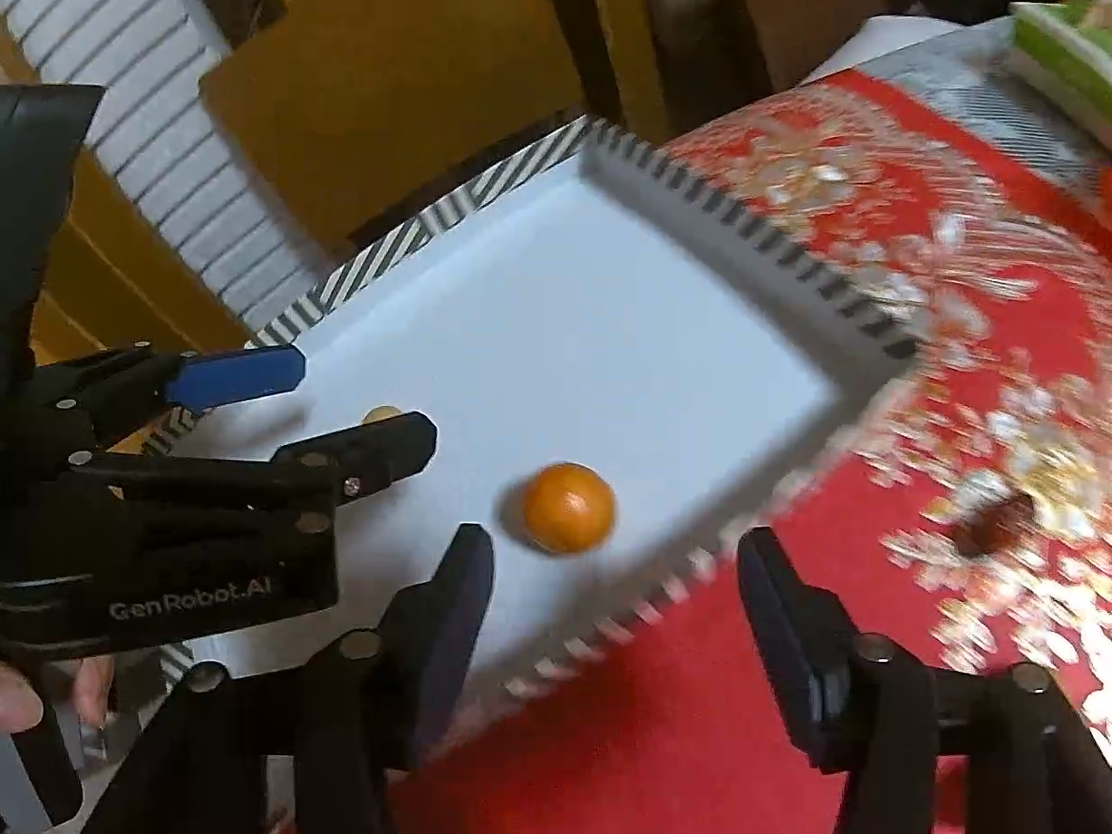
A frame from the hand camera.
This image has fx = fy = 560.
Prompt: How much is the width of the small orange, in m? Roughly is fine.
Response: About 0.03 metres.

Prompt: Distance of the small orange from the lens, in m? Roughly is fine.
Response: About 0.18 metres.

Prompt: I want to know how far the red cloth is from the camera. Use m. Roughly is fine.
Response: About 0.15 metres.

